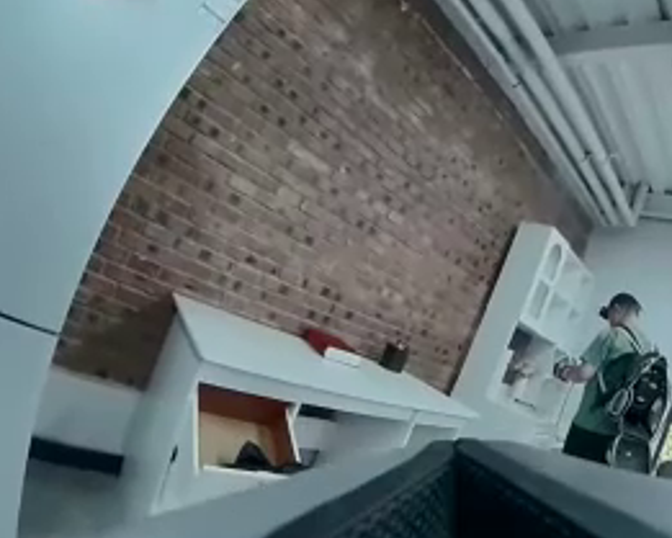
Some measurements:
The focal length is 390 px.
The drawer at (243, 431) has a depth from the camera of 114 cm.
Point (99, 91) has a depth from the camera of 70 cm.
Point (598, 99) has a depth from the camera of 205 cm.
